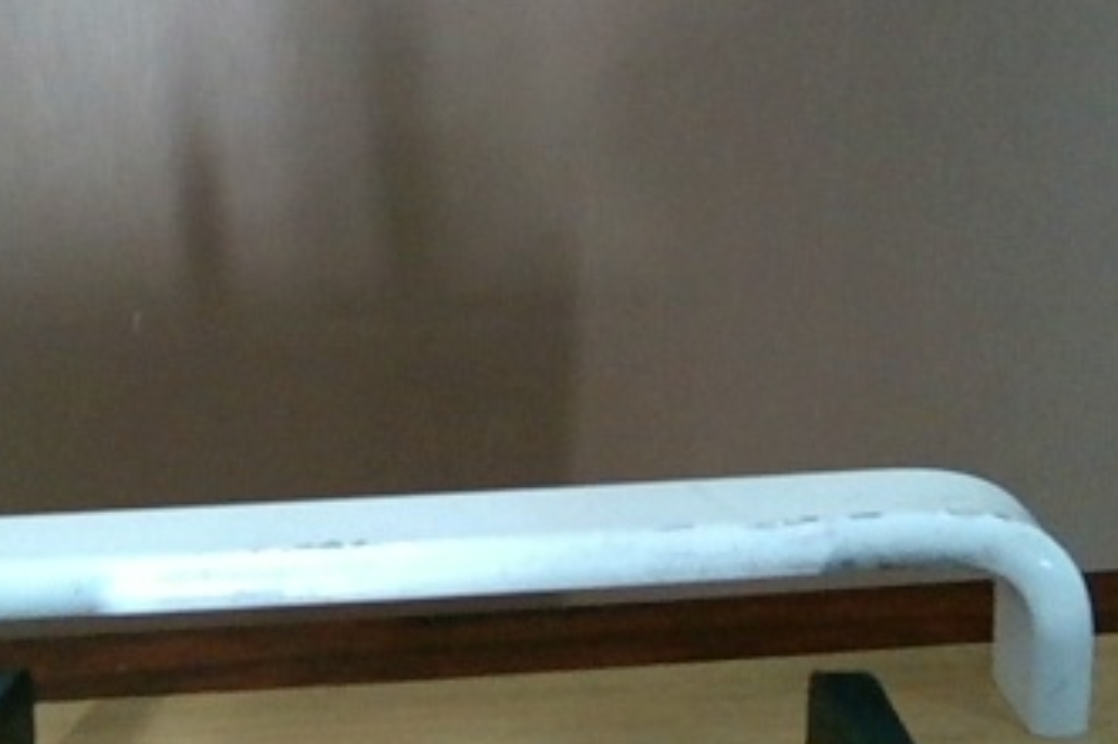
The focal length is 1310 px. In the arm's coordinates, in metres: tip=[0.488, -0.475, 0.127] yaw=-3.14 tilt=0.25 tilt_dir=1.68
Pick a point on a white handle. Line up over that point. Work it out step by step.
White handle: pixel (688, 533)
Where the gripper would land: (420, 706)
Offset right in the picture ~ 0.032 m
Offset up in the picture ~ 0.027 m
Picture right, in the arm's axes = (cos(yaw), sin(yaw)) = (cos(-3.14), sin(-3.14)) = (-1.000, -0.002)
Picture up, in the arm's axes = (-sin(yaw), cos(yaw)) = (0.002, -1.000)
Move = offset right * picture right + offset up * picture up = 0.032 * (-1.000, -0.002) + 0.027 * (0.002, -1.000) = (-0.032, -0.027) m
Target = tip + move = (0.488, -0.475) + (-0.032, -0.027) = (0.456, -0.502) m
Distance to move = sqrt((-0.032)**2 + (-0.027)**2) = 0.042 m
Already lined up (within 0.02 m)? 0.042 >= 0.02, so no
